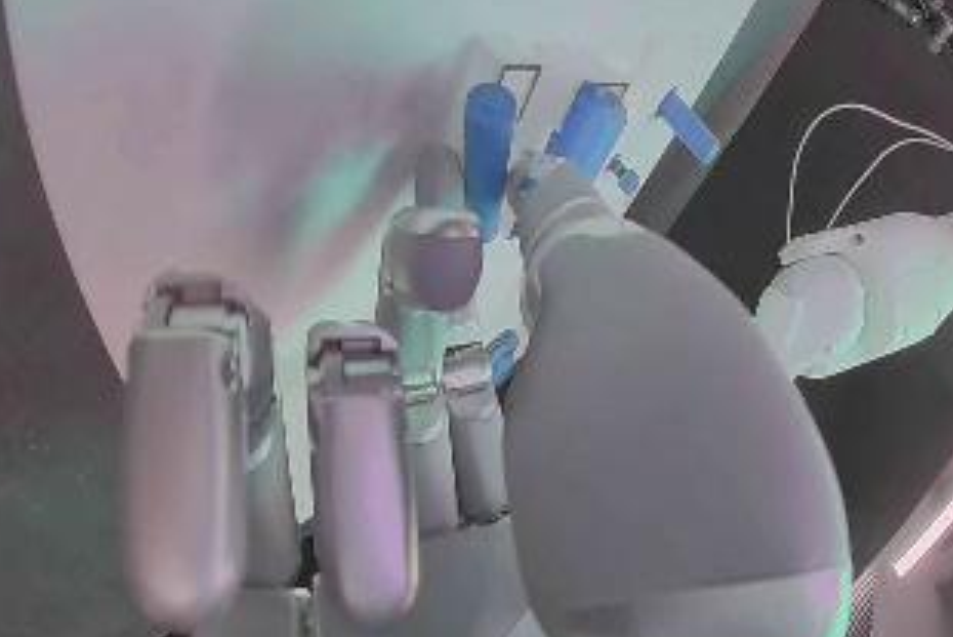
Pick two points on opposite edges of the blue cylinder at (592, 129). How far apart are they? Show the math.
True size ~ 2.1 cm
Edges: (567, 115), (615, 142)
Size in the image = sqrt((615 - 567)**2 + (142 - 115)**2) = 55 px
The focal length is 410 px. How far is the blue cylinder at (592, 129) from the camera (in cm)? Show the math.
Distance from the camera = focal length * true size / size in the image = 410 * 2.1 / 55 = 15.7 cm
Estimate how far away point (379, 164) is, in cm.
11.8
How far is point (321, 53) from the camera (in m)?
0.081
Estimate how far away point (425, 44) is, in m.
0.102
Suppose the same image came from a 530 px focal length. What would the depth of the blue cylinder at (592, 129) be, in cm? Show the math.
Distance from the camera = focal length * true size / size in the image = 530 * 2.1 / 55 = 20.2 cm
